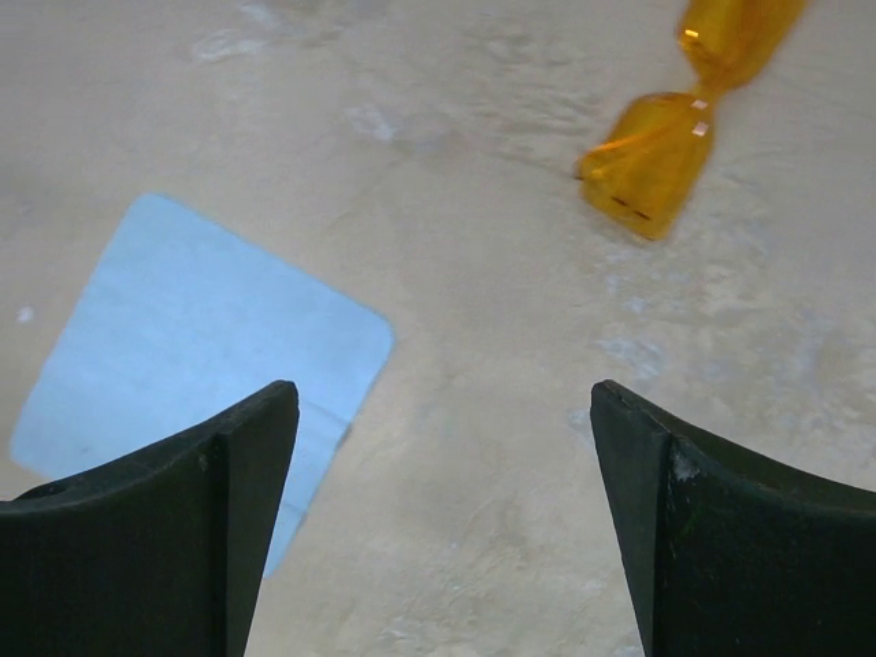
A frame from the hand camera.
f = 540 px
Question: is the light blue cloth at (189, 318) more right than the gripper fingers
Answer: no

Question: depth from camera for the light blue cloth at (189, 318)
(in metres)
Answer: 0.245 meters

